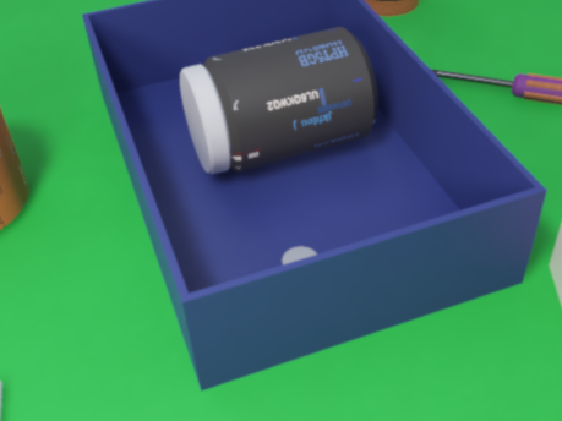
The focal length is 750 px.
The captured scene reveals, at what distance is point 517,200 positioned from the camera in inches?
15.44

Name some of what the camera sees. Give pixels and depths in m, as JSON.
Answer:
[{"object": "jar", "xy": [279, 100], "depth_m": 0.479}, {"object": "screwdriver", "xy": [529, 86], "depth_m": 0.567}]

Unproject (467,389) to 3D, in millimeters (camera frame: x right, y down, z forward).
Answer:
(98, 95, 397)

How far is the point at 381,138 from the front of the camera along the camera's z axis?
0.549 m

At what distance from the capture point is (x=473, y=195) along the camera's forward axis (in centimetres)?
46.7

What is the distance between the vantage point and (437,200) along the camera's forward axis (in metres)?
0.499

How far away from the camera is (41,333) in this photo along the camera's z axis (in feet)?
1.434

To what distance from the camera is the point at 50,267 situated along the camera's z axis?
475 mm

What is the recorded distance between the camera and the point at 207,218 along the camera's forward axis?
496mm

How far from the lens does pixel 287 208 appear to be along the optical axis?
19.66 inches
